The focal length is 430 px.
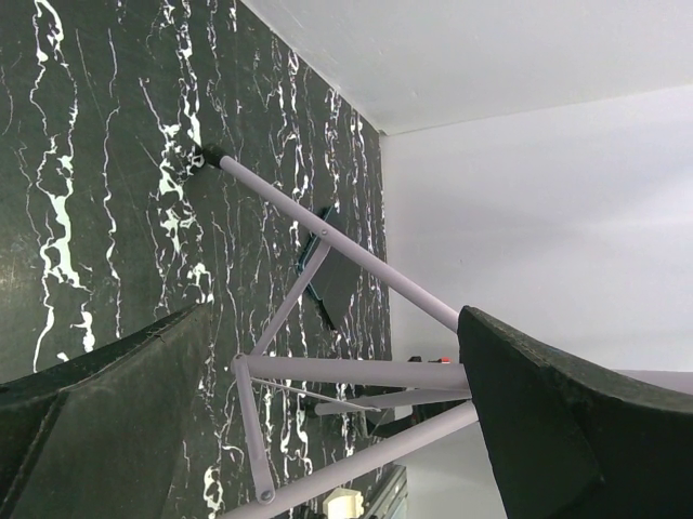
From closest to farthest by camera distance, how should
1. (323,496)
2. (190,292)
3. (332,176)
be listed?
(190,292), (323,496), (332,176)

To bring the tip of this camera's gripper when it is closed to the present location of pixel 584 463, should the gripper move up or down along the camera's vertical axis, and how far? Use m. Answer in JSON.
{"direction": "down", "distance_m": 0.018}

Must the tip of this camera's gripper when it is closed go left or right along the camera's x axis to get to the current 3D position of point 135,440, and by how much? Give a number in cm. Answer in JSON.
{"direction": "left", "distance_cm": 4.4}

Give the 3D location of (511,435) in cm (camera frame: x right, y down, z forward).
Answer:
(4.3, 4.3, 10.5)

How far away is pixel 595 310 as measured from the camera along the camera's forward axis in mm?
768

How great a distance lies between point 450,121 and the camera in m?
0.899

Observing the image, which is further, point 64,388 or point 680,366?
point 680,366

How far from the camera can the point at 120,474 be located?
0.292 ft

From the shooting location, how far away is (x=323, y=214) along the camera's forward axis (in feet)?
2.114

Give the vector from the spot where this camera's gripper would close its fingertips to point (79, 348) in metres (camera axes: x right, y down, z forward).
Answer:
(-0.174, 0.040, 0.136)

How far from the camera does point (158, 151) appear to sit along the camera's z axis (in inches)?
14.17

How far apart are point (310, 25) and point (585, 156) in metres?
0.572

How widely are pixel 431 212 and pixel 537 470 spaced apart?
2.795 feet

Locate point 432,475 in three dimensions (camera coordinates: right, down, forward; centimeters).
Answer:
(20.2, 45.7, 90.6)

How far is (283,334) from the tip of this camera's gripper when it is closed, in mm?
383

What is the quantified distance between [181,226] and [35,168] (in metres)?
0.126

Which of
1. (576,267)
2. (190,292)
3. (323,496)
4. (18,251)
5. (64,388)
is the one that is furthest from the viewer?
(576,267)

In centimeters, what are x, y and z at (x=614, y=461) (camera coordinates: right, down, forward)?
(4.4, 3.2, 6.7)

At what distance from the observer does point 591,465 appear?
2.86 inches

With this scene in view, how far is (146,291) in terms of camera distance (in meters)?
0.340

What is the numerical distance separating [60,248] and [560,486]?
1.002 feet

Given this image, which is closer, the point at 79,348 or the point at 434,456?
the point at 79,348

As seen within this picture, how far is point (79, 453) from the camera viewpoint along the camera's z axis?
0.075 metres

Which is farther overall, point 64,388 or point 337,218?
point 337,218

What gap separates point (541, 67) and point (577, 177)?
23.2 cm

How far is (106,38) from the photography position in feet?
1.049

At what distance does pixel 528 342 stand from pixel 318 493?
8.06 inches
